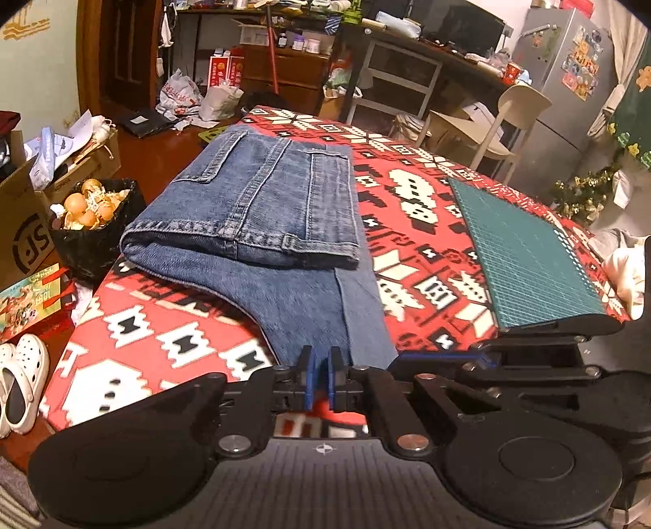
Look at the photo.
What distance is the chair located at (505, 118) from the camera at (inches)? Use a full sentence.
Seen from the camera, the chair located at (505, 118) lies at a depth of 34 inches.

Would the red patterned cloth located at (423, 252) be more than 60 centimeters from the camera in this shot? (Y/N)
N

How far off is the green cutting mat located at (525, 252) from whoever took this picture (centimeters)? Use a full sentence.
Seen from the camera, the green cutting mat located at (525, 252) lies at a depth of 37 centimeters.

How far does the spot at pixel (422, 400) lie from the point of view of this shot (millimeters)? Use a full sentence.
From the viewpoint of this photo, the spot at pixel (422, 400) is 79 millimeters away.

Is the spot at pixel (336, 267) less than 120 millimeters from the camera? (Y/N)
N

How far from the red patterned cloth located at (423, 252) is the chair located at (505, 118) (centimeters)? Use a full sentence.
The Euclidean distance from the chair located at (505, 118) to the red patterned cloth located at (423, 252) measures 101 centimeters.

